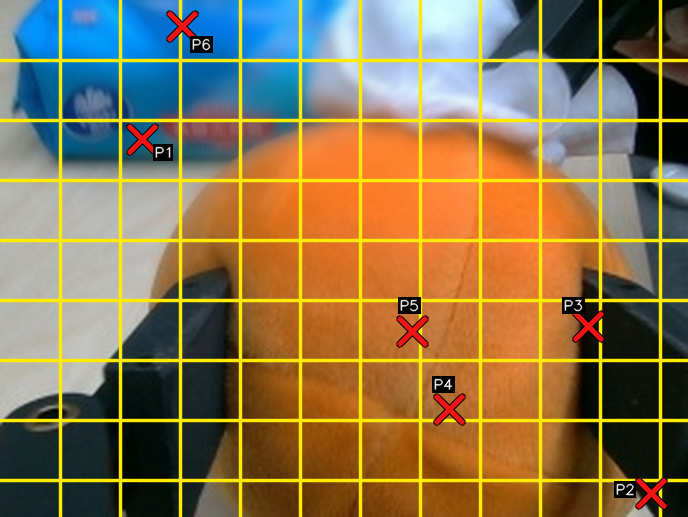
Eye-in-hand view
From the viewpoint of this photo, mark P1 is 12 inches away.
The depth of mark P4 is 3 inches.
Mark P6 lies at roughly 11 inches from the camera.
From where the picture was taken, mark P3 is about 3 inches away.
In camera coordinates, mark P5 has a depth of 3 inches.
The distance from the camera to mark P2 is 3 inches.
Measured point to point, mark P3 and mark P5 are 1 inch apart.
